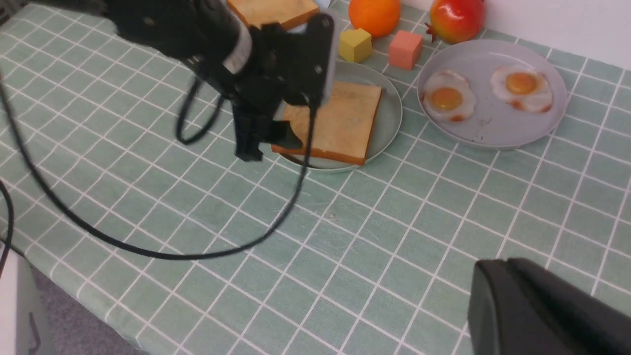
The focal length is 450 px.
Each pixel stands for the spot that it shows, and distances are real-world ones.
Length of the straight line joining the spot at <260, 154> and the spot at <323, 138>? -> About 0.125 m
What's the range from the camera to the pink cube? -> About 0.622 m
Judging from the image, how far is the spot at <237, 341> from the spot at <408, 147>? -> About 0.310 m
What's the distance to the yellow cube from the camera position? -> About 0.628 m
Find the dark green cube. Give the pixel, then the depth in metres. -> No dark green cube in this image
